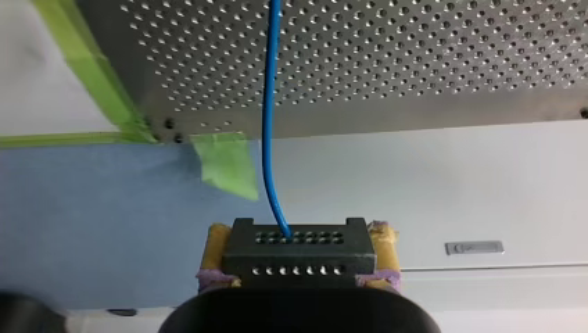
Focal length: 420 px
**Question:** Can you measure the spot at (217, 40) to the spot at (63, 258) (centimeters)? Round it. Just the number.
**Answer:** 56

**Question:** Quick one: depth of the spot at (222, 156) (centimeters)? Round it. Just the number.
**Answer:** 57

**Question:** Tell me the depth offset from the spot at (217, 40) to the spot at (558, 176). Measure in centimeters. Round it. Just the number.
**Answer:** 22

